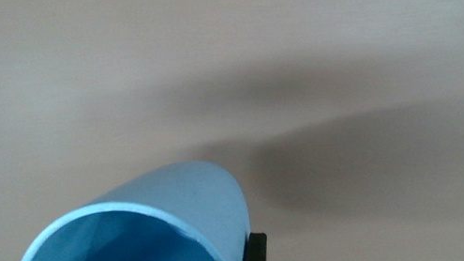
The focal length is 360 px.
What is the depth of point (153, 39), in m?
0.249
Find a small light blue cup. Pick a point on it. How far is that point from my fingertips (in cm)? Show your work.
Where the fingertips would meet: pixel (244, 252), depth ≈ 16.4 cm
Small light blue cup: pixel (160, 229), depth ≈ 21.3 cm
Ahead = object depth - fingertip depth = 21.3 - 16.4 = 4.9 cm
Right of the fingertips ≈ -5.3 cm
Down from the fingertips ≈ 0.4 cm
Total distance = √(ahead² + right² + down²) = √(4.9² + (-5.3)² + 0.4²) = 7.2 cm
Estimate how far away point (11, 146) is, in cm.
29.6
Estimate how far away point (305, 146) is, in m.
0.242
